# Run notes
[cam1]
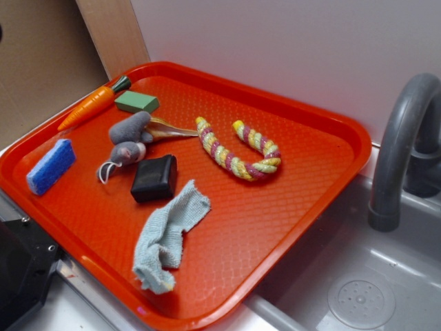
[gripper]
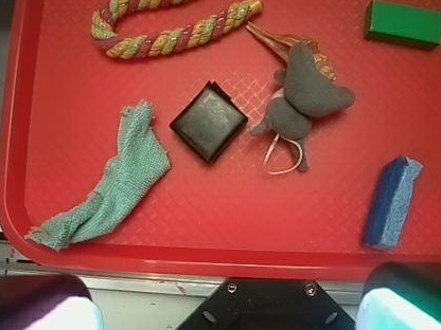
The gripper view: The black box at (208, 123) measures 4.7 cm across.
